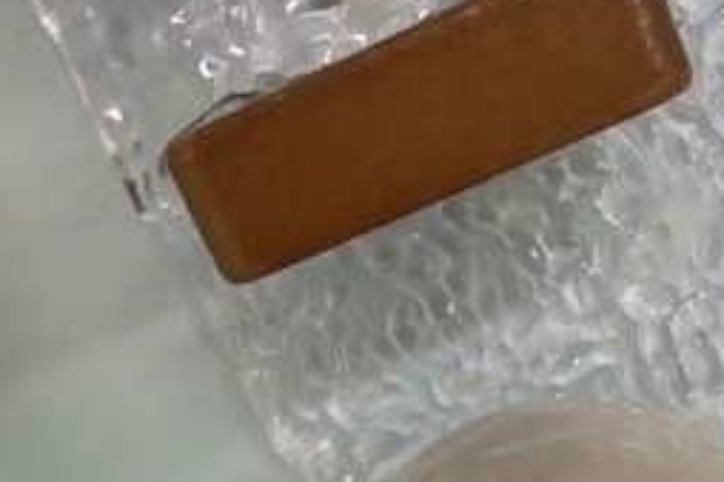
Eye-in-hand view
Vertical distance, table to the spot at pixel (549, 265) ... 0.000 metres
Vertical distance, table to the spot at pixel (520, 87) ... 0.083 metres
